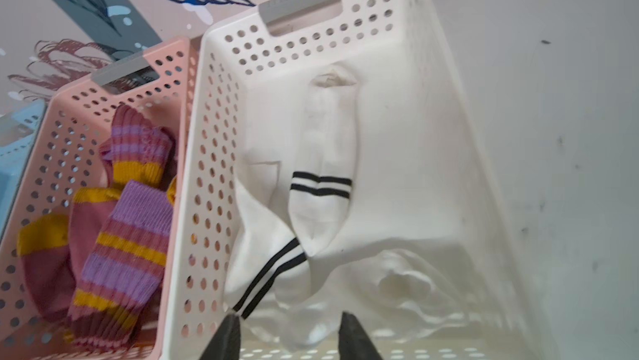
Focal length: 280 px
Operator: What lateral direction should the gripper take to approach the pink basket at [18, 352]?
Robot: Left.
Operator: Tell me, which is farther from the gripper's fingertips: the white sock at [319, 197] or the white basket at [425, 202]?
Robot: The white basket.
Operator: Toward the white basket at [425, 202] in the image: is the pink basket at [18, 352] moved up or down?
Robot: Up.
